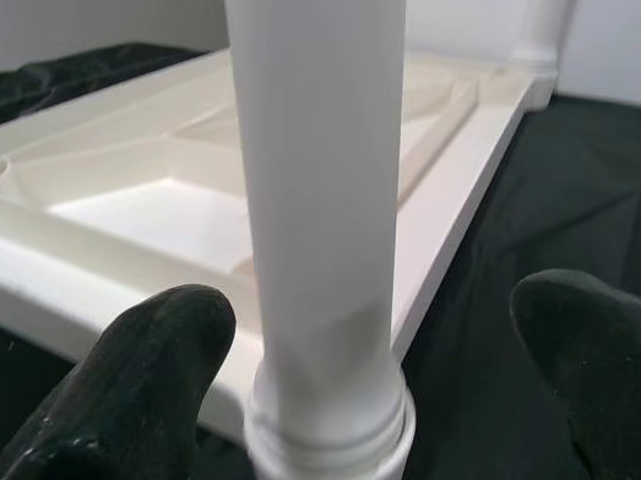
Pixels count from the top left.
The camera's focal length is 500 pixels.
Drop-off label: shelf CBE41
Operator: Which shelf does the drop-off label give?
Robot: The label gives shelf CBE41.
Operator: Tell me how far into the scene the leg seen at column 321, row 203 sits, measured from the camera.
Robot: 93 mm.
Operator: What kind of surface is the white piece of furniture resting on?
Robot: It is resting on a surface covered with dark, wrinkled fabric.
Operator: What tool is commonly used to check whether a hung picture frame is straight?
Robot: A spirit level
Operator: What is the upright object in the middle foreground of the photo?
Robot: It is a smooth white post that looks like a furniture leg.
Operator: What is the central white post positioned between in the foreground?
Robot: The white post is between two dark, rounded gripper fingers.
